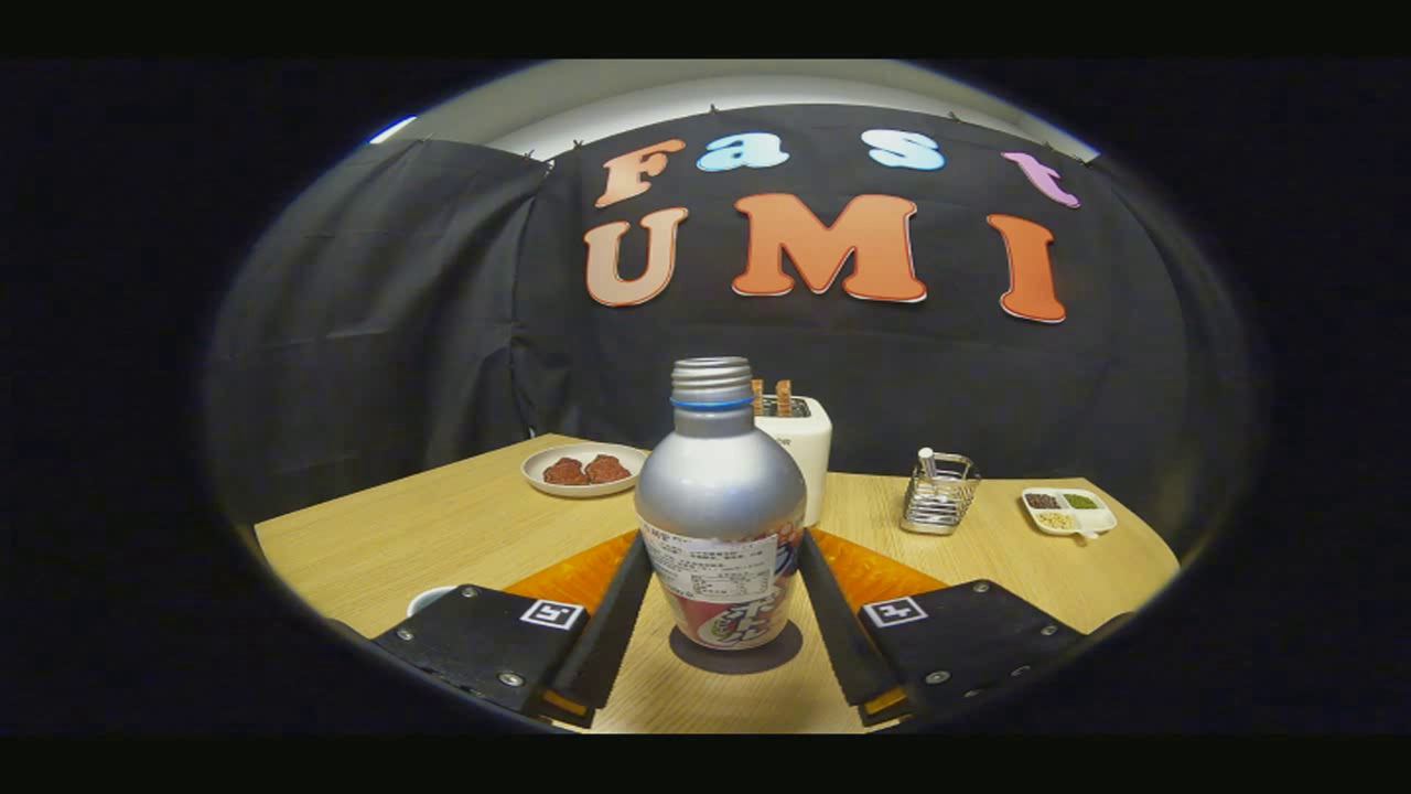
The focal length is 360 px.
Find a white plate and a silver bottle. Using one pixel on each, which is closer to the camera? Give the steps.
White plate: pixel (585, 450), depth ≈ 57.7 cm
Silver bottle: pixel (722, 497), depth ≈ 10.7 cm
Depths: 10.7 < 57.7
Answer: silver bottle
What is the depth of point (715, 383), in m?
0.11
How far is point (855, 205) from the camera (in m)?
0.54
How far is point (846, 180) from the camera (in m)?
0.53
